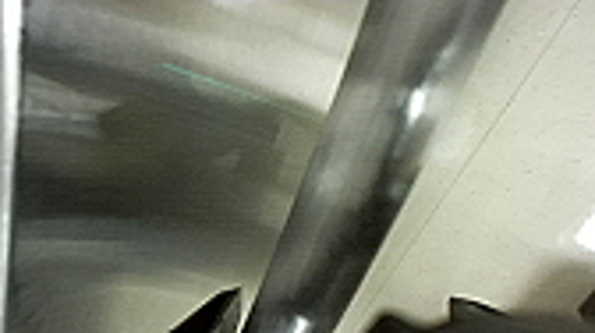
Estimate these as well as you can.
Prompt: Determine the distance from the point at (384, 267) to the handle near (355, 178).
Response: about 770 mm

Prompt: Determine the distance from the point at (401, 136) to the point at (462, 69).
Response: about 55 mm

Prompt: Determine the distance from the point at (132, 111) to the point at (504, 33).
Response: about 788 mm

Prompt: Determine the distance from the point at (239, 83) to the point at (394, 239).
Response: about 797 mm

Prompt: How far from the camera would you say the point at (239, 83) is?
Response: about 161 mm

